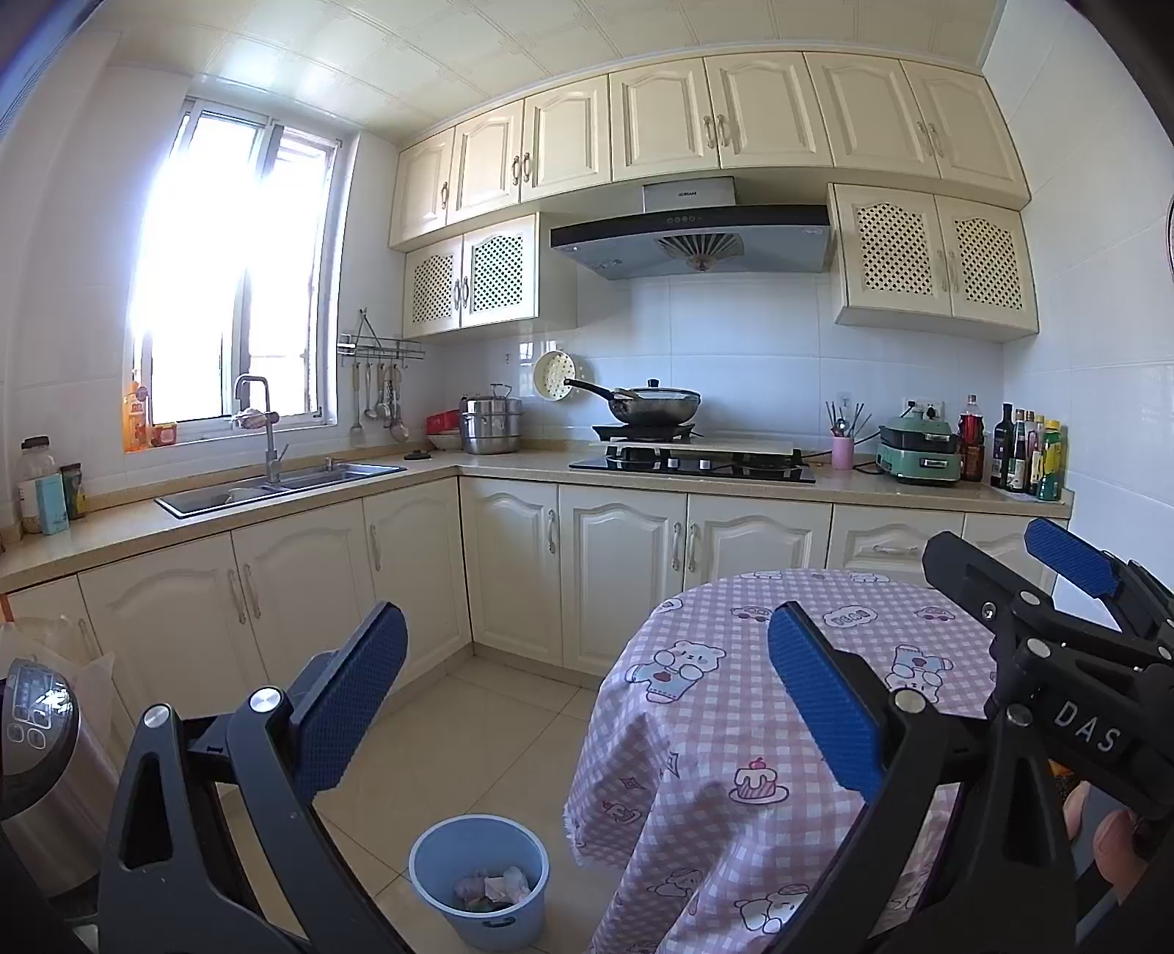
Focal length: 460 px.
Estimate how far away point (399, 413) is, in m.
1.974
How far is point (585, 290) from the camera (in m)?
1.868
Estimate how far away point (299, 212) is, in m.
1.436
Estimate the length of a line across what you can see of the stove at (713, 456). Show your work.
Actual size: about 68.4 cm
Endpoints: (605, 450), (802, 461)
Apparent size = sqrt((802 - 605)^2 + (461 - 450)^2) = 197 px
